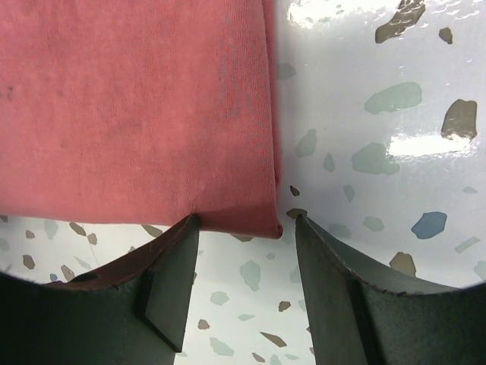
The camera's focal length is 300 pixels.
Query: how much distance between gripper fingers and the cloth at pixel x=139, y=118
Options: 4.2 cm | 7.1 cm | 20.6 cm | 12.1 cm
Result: 7.1 cm
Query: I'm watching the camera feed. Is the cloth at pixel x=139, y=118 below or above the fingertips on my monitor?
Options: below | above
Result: above
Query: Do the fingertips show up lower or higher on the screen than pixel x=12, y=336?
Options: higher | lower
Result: higher
